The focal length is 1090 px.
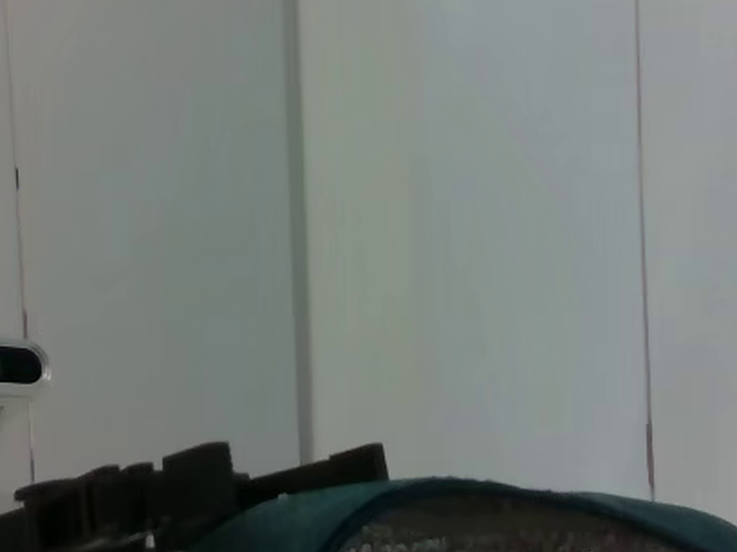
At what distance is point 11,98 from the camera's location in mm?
1347

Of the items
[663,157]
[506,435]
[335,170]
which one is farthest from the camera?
[335,170]

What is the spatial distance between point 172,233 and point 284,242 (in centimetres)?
14.8

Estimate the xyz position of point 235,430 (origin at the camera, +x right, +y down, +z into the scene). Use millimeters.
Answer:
(-178, 208, 1466)

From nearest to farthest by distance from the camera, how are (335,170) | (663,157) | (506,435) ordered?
(663,157) → (506,435) → (335,170)

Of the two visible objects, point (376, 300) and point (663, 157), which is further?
point (376, 300)

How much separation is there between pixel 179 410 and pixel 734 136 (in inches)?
37.23

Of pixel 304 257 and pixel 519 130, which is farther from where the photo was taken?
pixel 304 257

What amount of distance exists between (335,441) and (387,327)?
0.243 metres

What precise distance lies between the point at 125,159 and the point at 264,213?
0.191m

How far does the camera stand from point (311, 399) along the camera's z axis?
4.714ft

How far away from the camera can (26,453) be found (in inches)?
54.62

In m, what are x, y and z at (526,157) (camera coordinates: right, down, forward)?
(0.130, -0.097, 0.896)

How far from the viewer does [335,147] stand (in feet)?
4.259

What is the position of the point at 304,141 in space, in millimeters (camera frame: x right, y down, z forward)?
(-82, -172, 1400)

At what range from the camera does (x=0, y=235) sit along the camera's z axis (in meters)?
1.359

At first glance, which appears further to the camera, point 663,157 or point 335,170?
point 335,170

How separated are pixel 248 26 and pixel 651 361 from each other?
0.835m

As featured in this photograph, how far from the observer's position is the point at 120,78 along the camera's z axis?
4.529ft

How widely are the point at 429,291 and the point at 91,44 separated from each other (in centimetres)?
57.8

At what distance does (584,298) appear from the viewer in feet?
2.729

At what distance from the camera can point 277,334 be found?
57.78 inches

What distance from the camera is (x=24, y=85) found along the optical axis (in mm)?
1350
